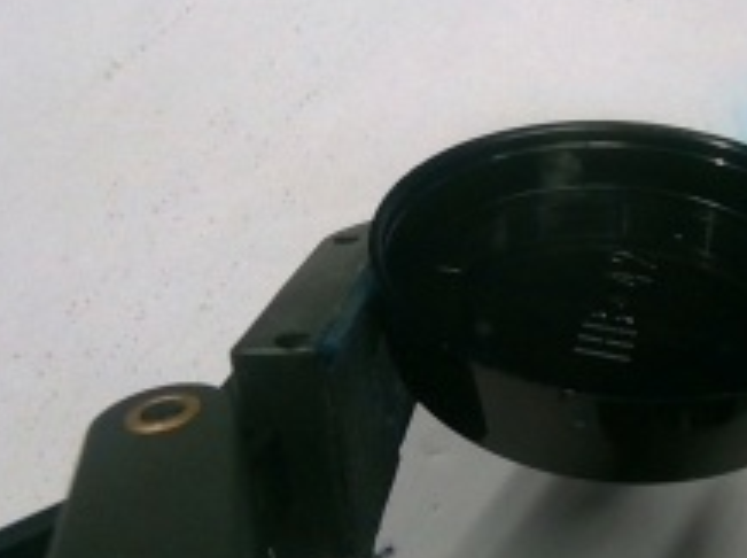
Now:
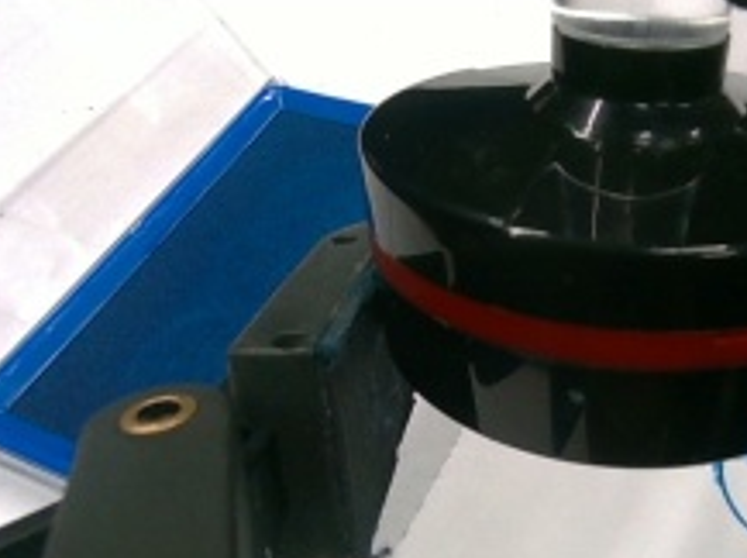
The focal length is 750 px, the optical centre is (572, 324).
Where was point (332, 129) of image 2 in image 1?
out of view
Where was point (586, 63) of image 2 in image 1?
moved
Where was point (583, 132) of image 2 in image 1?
moved
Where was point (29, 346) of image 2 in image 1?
out of view
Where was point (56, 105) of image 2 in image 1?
out of view
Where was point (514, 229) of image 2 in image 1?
moved
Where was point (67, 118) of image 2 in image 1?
out of view
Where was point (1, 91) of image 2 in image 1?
out of view
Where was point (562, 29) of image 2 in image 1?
out of view
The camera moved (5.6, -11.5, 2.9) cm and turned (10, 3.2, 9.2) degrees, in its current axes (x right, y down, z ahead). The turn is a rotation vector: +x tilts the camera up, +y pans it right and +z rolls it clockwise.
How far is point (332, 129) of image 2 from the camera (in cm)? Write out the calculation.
Match in image 1: out of view, so can't triangulate
Depth by eye ≈ 23.1 cm
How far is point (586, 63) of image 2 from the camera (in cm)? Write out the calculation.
Match in image 1: it moved, so can't triangulate
Depth by eye ≈ 7.5 cm
